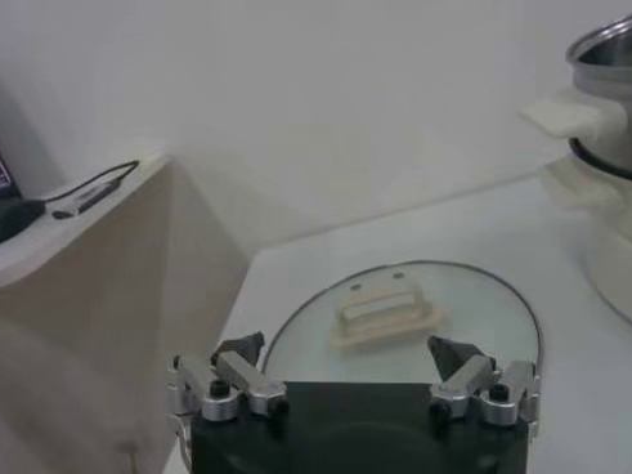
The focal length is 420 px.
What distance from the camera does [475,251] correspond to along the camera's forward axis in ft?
1.702

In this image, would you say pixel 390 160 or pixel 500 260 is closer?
pixel 500 260

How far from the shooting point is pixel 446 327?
1.396 ft

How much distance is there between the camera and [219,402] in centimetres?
14.6

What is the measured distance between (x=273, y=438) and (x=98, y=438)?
1141 millimetres

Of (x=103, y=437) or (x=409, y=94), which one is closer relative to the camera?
(x=409, y=94)

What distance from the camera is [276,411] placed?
0.494 feet

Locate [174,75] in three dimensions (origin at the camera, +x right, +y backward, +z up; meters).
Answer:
(-0.206, -0.623, 0.235)

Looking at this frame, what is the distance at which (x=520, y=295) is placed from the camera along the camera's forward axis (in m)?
0.423

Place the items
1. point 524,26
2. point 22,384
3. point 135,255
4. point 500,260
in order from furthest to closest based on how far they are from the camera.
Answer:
point 22,384 > point 135,255 > point 524,26 > point 500,260

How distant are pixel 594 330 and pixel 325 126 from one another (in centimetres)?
43.4

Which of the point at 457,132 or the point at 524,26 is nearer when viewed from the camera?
the point at 524,26

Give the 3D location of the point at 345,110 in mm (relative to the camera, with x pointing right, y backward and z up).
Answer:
(44, -618, 185)

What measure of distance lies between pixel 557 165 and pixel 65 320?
91.2 cm

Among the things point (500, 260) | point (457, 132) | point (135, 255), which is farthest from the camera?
point (135, 255)

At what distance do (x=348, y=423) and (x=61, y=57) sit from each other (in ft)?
2.297

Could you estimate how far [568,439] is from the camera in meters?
0.293

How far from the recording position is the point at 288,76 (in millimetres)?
606

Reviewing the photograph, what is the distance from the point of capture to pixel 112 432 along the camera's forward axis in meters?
1.034

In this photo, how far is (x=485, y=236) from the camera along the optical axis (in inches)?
21.18

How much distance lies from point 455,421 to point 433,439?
0.54 inches

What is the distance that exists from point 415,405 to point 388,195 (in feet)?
1.770

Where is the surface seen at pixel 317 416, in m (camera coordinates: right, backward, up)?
(0.001, -0.148, -0.063)
